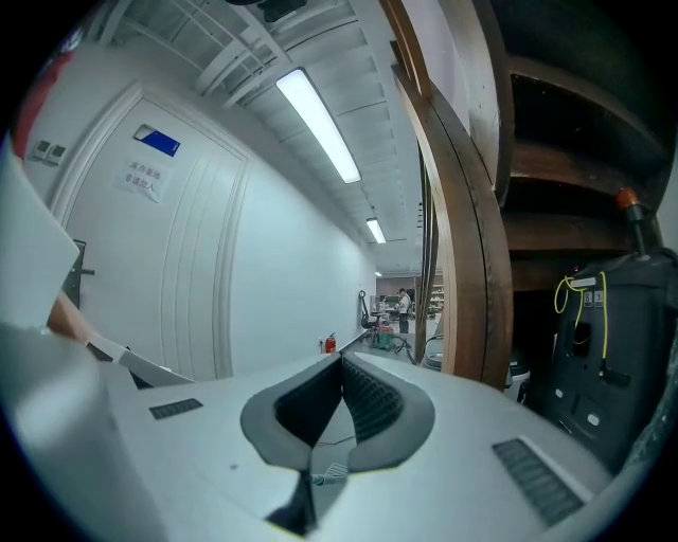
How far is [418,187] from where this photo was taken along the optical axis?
2.21m

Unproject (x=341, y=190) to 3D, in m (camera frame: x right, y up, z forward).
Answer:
(0.003, 1.346, 2.461)

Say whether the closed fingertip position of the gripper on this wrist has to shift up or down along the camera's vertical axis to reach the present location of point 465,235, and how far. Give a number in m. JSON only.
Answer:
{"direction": "up", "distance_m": 0.158}

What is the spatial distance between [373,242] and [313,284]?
264.1 centimetres

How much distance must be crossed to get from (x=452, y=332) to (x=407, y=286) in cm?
355.8

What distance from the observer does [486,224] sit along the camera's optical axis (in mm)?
361

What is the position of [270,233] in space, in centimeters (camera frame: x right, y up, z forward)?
(-68.0, 36.8, 143.9)

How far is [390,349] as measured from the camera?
301.6cm

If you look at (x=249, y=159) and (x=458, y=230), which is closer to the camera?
(x=458, y=230)

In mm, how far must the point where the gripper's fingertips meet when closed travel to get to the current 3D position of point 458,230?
487

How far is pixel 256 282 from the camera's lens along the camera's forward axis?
128.3 centimetres

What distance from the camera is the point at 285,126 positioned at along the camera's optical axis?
134.0 cm

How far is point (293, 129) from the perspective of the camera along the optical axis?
4.579 feet

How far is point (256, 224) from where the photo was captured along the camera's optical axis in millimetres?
1292

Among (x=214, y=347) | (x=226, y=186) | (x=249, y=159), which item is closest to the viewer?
(x=214, y=347)

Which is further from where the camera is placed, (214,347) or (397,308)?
(397,308)

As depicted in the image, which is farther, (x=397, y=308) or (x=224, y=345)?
(x=397, y=308)

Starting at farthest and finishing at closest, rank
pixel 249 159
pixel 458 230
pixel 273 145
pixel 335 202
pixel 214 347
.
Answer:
pixel 335 202 → pixel 273 145 → pixel 249 159 → pixel 214 347 → pixel 458 230

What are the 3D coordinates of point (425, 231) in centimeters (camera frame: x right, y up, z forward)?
(75.7, 36.5, 132.6)

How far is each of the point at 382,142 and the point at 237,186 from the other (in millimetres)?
1663

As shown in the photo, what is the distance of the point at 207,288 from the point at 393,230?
3.93 meters

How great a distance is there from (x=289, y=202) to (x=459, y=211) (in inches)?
66.77

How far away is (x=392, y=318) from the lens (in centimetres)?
347.9

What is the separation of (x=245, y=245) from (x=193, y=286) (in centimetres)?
51.6

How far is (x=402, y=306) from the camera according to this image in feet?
11.20

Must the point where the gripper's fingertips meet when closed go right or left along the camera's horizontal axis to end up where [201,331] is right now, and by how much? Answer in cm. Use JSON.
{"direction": "left", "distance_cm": 92.5}

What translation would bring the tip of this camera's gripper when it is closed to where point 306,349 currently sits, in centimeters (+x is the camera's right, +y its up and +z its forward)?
(-42.2, -91.4, 173.0)
